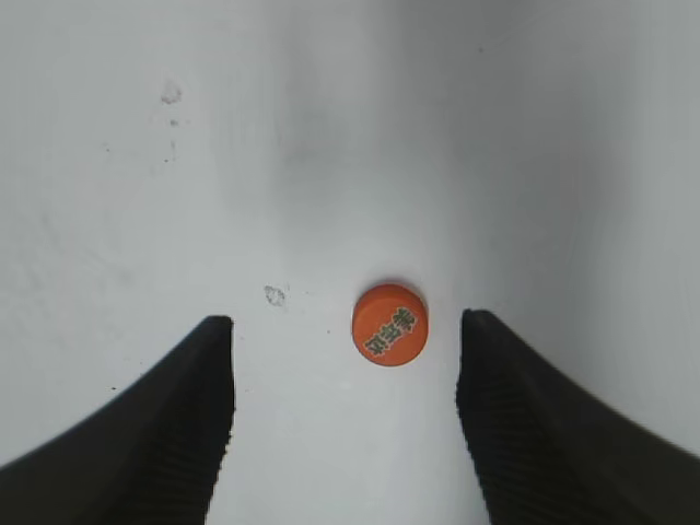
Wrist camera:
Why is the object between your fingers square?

It isn't square; it's round.

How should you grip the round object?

Gently, by its opposite sides.

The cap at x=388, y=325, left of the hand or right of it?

right

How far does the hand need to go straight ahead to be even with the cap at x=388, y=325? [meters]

about 0.068 m

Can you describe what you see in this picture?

A small round orange object with a worn, dark-speckled mark on top sits on a scuffed pale surface, between two dark, blurry gripper fingers.

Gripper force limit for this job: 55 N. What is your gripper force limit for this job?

The gripper force limit is 55 N.

